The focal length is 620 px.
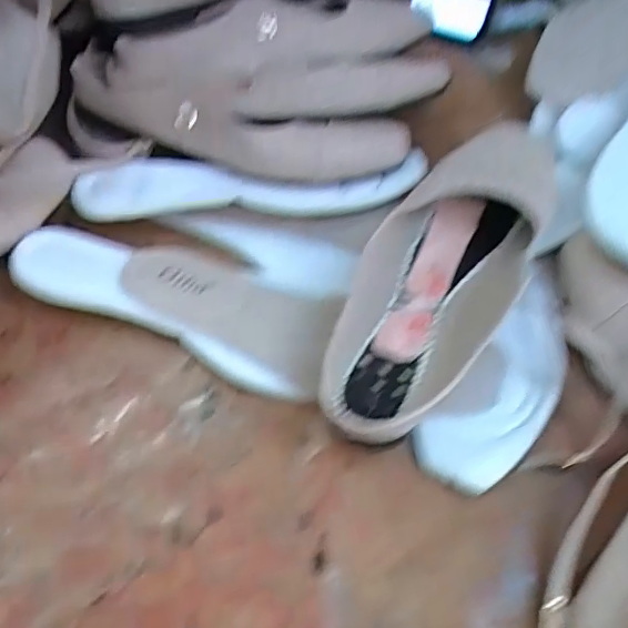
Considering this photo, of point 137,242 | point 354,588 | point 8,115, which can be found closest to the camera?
point 354,588

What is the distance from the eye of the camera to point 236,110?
43.0 centimetres

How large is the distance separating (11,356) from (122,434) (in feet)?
0.304

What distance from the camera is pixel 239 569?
12.79 inches

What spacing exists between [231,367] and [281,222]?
11.2 cm

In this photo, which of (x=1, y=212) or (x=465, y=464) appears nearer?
(x=465, y=464)

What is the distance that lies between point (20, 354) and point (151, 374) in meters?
0.087

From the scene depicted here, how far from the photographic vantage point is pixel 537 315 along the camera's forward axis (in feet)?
1.246

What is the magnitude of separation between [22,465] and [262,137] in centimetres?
26.5

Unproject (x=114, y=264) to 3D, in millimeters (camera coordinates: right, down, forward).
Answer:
(-135, -34, 422)

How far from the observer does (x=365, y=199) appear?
440mm

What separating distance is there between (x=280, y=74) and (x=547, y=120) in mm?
205

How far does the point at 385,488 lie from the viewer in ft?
1.126

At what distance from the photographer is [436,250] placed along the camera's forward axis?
1.345ft

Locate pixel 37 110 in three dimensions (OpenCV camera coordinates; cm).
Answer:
(-19.6, -14.4, 44.0)

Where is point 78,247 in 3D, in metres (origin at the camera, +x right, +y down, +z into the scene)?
(-0.162, -0.045, 0.427)

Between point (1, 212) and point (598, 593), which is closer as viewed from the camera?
point (598, 593)

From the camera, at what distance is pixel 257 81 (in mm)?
418

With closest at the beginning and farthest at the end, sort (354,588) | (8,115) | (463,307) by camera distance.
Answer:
1. (354,588)
2. (463,307)
3. (8,115)

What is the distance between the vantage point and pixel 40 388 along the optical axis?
382 mm

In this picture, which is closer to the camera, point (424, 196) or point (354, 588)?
point (354, 588)

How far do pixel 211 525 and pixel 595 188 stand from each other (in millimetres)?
322

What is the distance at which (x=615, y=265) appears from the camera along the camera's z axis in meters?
0.378
